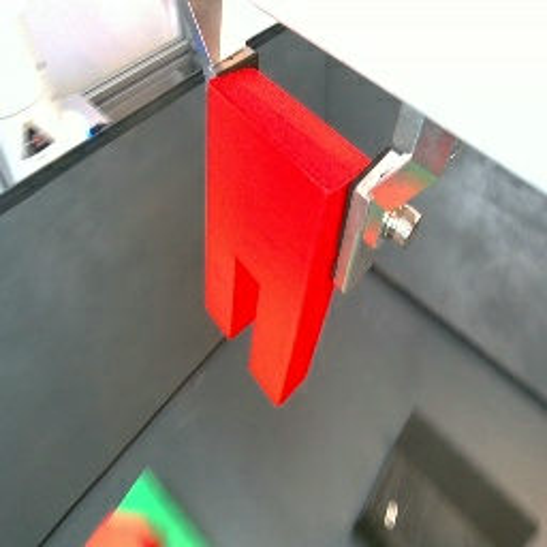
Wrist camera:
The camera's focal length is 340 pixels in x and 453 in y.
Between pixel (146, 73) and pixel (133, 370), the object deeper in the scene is pixel (146, 73).
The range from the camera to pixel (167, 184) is 15 in.
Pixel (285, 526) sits 13 in from the camera.
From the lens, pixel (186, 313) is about 15 in away.
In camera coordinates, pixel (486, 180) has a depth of 16 in.
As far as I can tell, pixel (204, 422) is 15 in from the camera.
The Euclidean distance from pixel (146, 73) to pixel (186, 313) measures 24 in.
